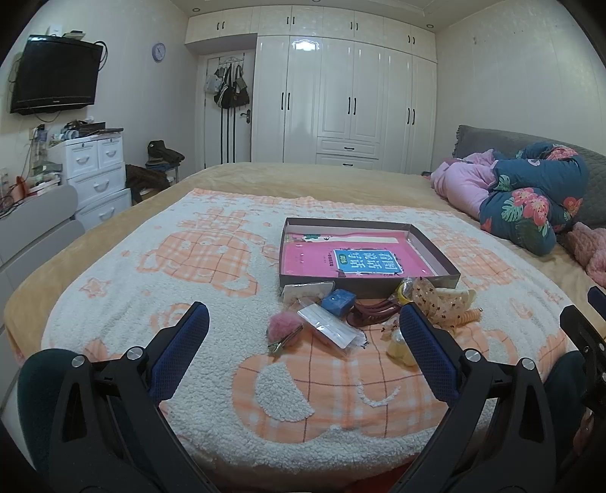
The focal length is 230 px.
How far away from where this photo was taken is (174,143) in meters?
2.453

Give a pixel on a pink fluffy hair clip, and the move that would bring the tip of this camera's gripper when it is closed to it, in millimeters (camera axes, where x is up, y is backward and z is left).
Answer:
[283,328], offset (-57, -105, 20)

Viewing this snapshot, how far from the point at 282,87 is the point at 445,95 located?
206.5cm

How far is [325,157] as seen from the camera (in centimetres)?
272.2

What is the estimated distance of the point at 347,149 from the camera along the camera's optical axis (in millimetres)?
2680

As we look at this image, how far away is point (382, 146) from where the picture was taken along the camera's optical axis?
104.27 inches

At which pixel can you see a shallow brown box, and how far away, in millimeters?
(435, 261), 410 millimeters

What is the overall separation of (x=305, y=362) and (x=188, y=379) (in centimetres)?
12.4

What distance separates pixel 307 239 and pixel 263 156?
2469 millimetres

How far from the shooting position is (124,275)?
0.315m

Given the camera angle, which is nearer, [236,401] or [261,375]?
[236,401]

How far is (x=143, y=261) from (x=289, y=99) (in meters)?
2.676

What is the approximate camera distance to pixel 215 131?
2.999 m

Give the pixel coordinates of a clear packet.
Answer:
[328,329]

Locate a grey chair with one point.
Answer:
(36,235)

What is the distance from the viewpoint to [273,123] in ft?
8.301

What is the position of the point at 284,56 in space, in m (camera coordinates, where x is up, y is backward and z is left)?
(2.223, -2.153, 0.221)

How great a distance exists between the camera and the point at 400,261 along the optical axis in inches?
17.21

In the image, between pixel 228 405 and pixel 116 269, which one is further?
pixel 116 269

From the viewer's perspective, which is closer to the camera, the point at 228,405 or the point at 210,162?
the point at 228,405

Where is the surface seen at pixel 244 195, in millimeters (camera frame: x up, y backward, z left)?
(162, -794, 203)
